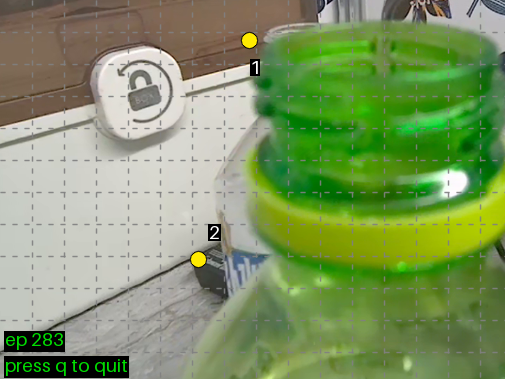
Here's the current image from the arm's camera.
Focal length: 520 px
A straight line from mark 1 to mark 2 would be 149 mm long.
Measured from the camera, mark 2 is 387 mm away.
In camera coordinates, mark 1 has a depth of 386 mm.
